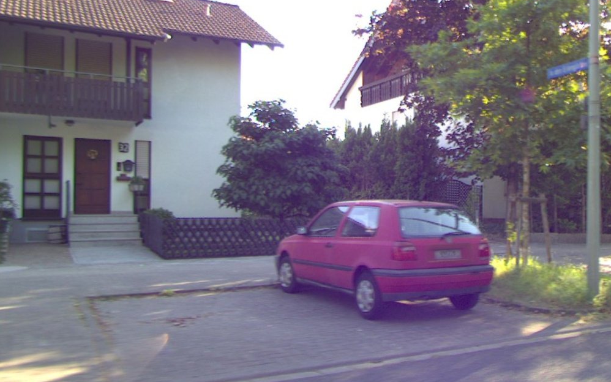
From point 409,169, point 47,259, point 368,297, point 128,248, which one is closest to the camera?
point 368,297

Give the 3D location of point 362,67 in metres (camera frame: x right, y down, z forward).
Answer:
(3.14, -6.48, 32.87)

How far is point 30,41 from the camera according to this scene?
17522 millimetres

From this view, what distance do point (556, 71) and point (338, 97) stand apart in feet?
87.7

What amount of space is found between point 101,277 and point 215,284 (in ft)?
6.85

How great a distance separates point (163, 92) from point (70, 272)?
29.1 ft

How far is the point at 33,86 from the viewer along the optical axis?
17429mm

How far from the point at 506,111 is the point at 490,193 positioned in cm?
1531

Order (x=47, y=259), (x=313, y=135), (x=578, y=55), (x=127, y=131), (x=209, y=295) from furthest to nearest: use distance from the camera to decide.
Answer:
(x=127, y=131) → (x=313, y=135) → (x=47, y=259) → (x=209, y=295) → (x=578, y=55)

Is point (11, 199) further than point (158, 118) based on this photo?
No

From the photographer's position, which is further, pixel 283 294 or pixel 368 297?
pixel 283 294

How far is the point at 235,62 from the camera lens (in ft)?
64.5

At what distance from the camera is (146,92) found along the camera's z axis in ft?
61.1

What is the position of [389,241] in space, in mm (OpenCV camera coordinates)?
(1002, 573, 7014)

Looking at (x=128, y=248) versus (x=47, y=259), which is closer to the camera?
(x=47, y=259)

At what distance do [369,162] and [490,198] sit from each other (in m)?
5.13

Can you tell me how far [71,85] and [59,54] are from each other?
175 cm

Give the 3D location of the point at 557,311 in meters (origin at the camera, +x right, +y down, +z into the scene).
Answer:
(3.17, 1.47, 7.27)

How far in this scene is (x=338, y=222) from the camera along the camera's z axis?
8147 millimetres

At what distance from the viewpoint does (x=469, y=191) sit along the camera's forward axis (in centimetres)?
2054

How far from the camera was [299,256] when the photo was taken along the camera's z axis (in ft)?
29.0

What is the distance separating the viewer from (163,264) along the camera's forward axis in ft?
39.1

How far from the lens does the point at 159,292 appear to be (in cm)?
920
